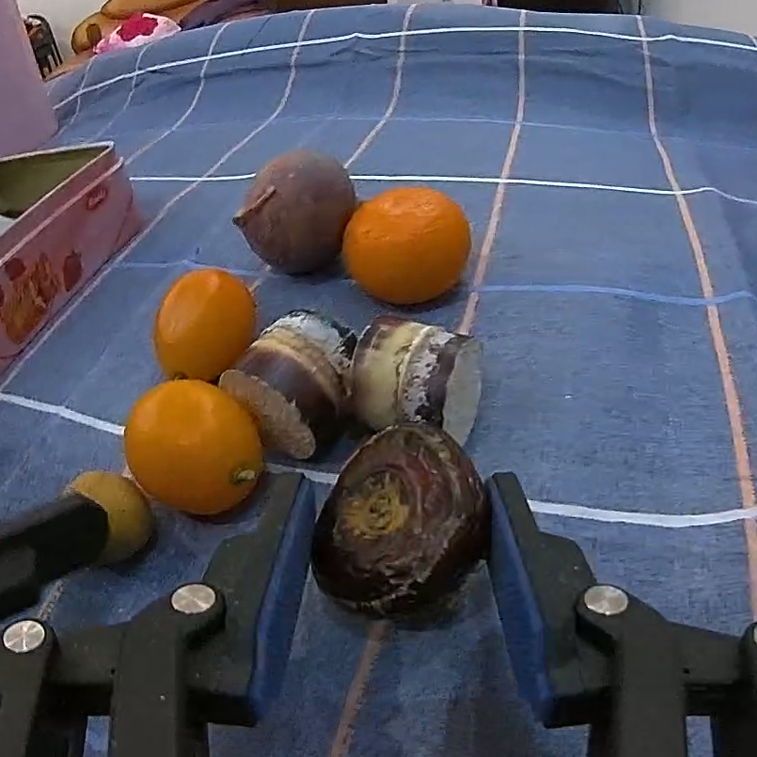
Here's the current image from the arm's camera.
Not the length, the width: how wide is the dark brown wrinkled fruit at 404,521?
38 mm
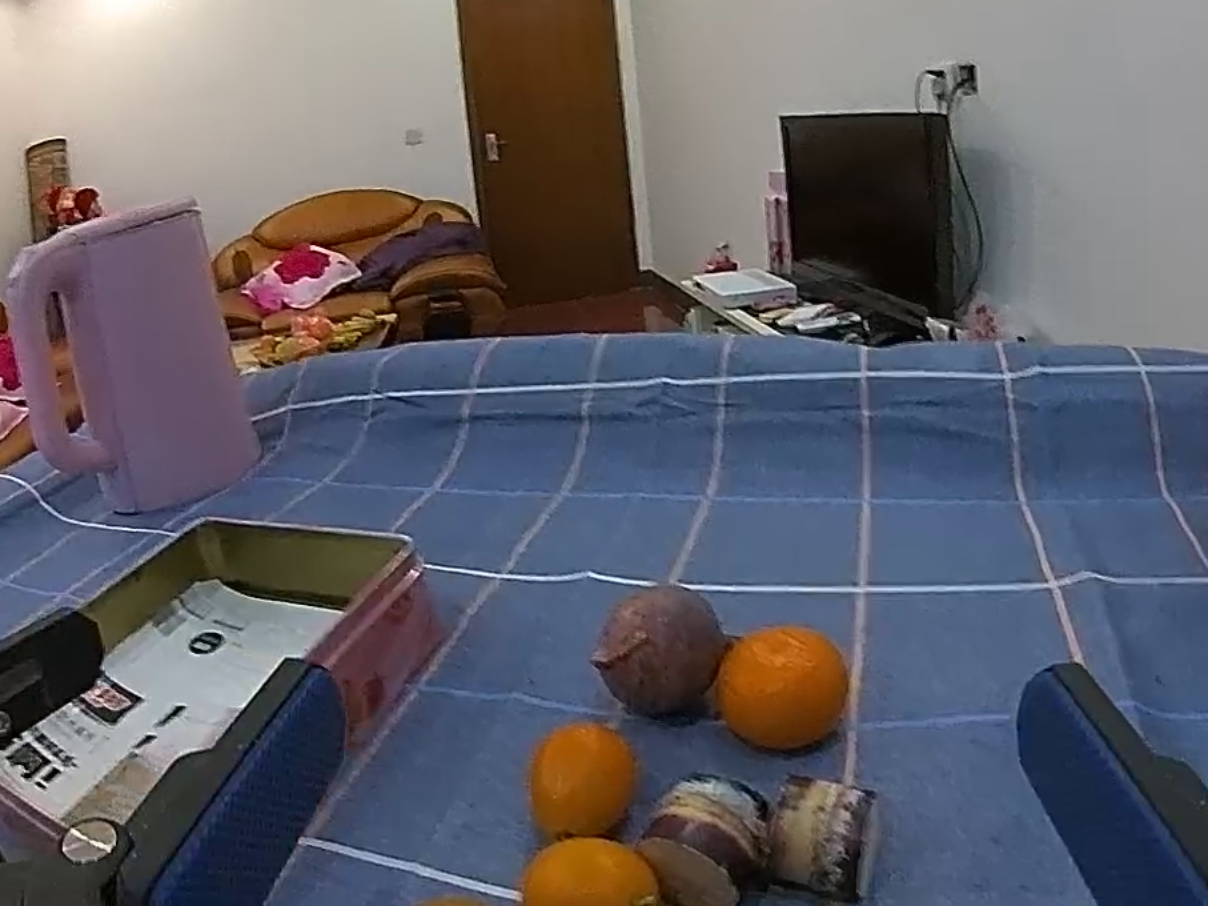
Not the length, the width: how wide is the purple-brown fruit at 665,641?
43 mm
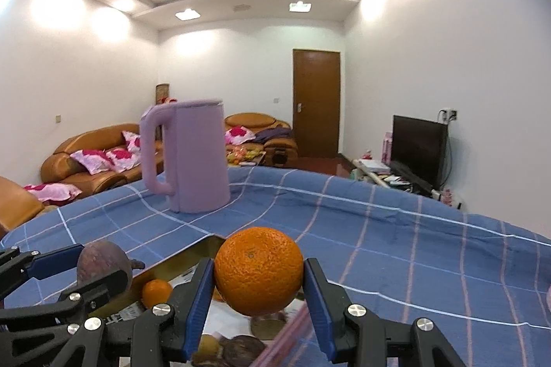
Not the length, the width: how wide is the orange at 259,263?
42 mm
